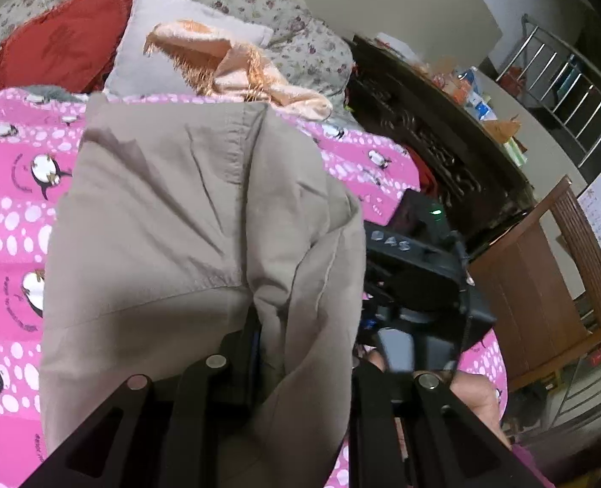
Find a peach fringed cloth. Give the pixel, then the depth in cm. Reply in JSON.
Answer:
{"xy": [227, 68], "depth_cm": 45.3}

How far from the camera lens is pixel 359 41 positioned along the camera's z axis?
89.4cm

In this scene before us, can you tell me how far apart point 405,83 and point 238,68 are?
25.42 inches

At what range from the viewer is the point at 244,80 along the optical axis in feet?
1.616

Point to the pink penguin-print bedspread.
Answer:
[2, 204]

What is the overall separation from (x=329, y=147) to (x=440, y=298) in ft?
1.199

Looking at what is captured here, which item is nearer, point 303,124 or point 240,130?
point 240,130

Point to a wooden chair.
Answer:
(550, 272)

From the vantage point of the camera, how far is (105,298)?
10.6 cm

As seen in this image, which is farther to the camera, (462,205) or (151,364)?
(462,205)

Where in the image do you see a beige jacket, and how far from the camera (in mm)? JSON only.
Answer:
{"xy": [177, 230], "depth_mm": 132}

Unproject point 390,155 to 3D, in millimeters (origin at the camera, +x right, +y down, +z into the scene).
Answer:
(200, -195, 532)

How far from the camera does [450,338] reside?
5.08 inches

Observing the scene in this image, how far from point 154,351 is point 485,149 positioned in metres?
0.838

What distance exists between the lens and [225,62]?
0.426 m

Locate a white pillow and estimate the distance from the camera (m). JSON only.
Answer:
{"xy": [147, 55], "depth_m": 0.389}

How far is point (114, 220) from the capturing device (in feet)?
0.397

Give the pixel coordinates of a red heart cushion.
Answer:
[62,47]

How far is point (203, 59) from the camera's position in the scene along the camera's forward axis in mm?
438

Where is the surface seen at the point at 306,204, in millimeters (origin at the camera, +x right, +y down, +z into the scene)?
(3, -18, 123)

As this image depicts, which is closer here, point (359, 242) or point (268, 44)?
point (359, 242)

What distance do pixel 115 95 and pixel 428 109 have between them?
3.034ft

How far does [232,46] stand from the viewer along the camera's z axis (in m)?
0.389
